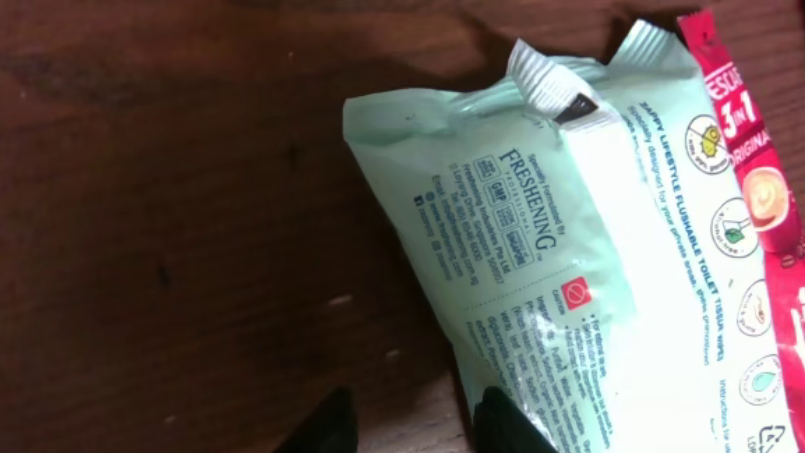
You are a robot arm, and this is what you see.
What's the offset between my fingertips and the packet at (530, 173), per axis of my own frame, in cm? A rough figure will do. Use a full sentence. The displacement from the fingertips to the packet at (530, 173) in the end-effector frame is 2 cm right, 5 cm up and 1 cm forward.
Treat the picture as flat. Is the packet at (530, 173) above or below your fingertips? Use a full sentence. The packet at (530, 173) appears above the fingertips in the picture.
